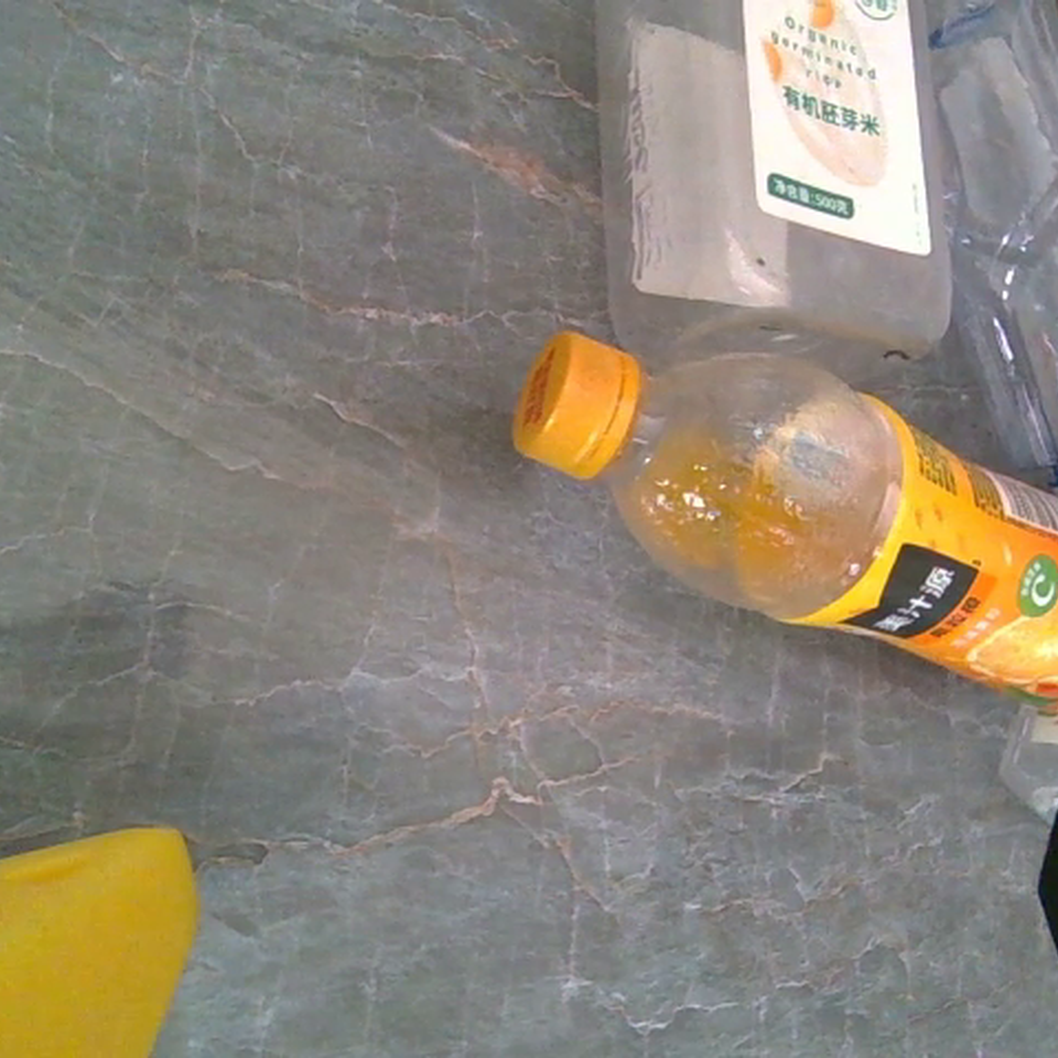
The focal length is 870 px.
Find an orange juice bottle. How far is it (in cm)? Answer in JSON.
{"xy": [770, 483], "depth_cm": 19.3}
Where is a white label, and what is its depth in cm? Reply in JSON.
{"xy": [832, 87], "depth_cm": 22.2}
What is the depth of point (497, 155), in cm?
23.0
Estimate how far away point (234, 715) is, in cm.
18.5
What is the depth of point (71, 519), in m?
0.173
